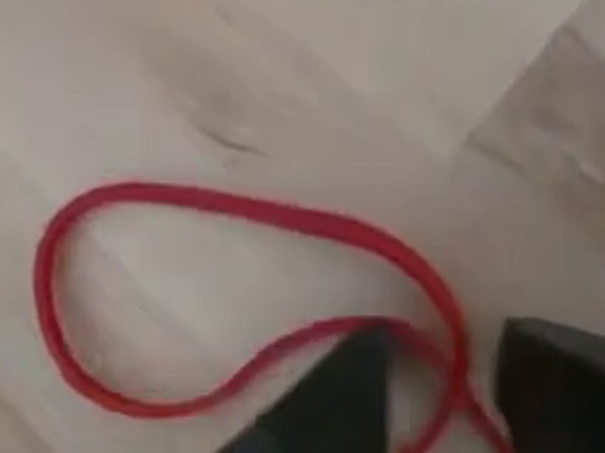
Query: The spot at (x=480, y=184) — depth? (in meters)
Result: 0.084 m
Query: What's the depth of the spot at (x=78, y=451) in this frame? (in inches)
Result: 3.8 in
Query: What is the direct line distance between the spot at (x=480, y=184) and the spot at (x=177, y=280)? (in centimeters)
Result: 3.7 cm
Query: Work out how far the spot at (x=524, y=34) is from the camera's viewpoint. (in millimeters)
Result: 82 mm
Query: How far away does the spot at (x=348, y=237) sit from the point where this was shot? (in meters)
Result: 0.087 m
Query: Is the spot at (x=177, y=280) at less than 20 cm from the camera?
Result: yes
